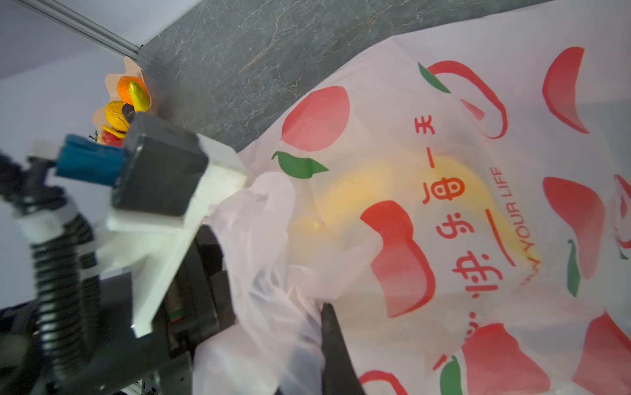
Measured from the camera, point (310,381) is 0.06 m away.
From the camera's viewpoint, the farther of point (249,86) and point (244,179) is point (249,86).
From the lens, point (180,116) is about 0.47 m away.
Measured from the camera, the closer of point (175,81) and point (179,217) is point (179,217).
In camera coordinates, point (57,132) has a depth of 0.50 m.
